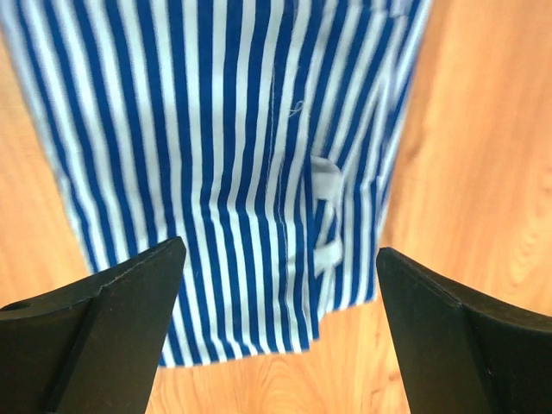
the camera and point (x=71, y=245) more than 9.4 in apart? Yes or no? No.
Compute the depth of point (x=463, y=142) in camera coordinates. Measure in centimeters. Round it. 20
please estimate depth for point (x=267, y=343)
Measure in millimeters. 207
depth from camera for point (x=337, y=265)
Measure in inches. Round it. 8
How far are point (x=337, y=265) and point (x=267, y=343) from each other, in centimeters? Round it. 6
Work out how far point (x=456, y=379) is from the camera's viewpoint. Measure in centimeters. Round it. 8
